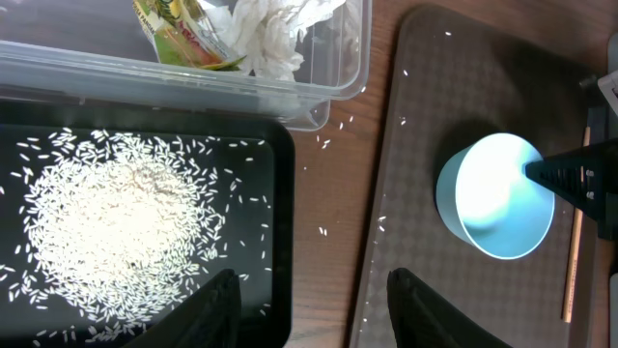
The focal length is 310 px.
What is the true 3D distance from the surface at (212,192) to the surface at (168,132)?
1: 1.2 inches
2: 2.5 inches
3: 5.2 inches
2: 2.5 inches

closer to camera: the surface at (545,222) or the surface at (271,59)?
1: the surface at (545,222)
2: the surface at (271,59)
2: the surface at (271,59)

Does the camera see the surface at (168,132) from a shorter distance than the surface at (543,326)?
1: Yes
2: No
1: Yes

What's the distance to the surface at (223,107) from the camera position?
1: 10.2 inches
2: 5.1 inches
1: 10.2 inches

camera to the surface at (171,185) distance pls
1: 10.3 inches
2: 4.8 inches
1: 10.3 inches

Work out how far the surface at (212,192) is from the camera's viewpoint.
1: 10.6 inches
2: 7.5 inches
3: 5.2 inches
1: 10.6 inches

